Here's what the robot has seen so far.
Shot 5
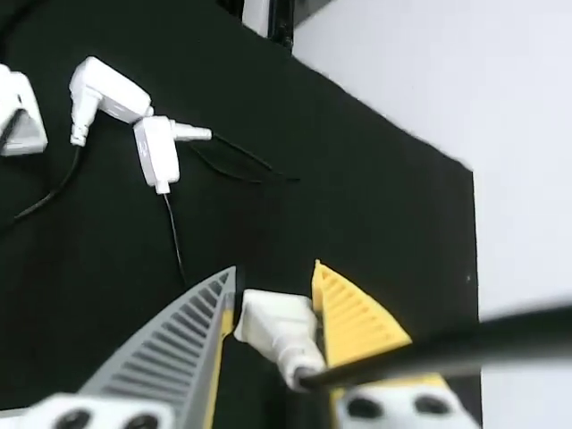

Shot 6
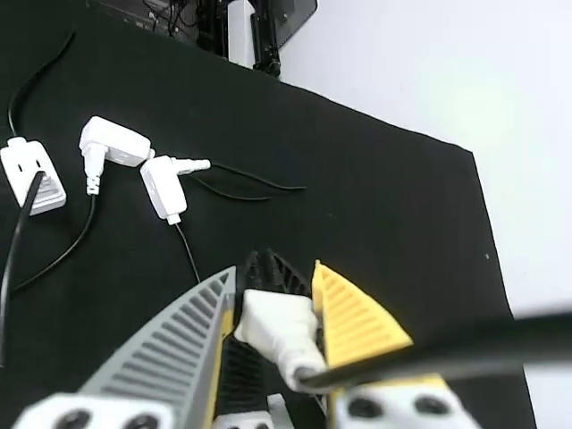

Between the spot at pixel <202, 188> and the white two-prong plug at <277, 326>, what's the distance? 30.1 centimeters
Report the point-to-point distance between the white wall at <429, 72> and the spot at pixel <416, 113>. It comes to 8.5 centimeters.
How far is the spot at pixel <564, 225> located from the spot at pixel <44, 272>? The distance is about 68.4 centimeters.
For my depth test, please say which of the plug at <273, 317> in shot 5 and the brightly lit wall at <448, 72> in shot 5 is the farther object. The brightly lit wall sits farther back.
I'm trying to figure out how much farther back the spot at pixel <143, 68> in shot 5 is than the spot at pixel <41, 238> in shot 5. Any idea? The spot at pixel <143, 68> in shot 5 is farther by 6.6 centimeters.
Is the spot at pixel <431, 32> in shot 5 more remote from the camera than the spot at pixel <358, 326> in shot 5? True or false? true
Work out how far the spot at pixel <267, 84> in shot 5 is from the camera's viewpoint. 42.8 centimeters.
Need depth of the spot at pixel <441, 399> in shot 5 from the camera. About 7.7 centimeters.
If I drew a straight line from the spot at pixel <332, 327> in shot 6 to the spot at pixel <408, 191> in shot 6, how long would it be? It's about 50.8 centimeters.
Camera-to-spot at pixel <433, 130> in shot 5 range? 81.4 centimeters, roughly.
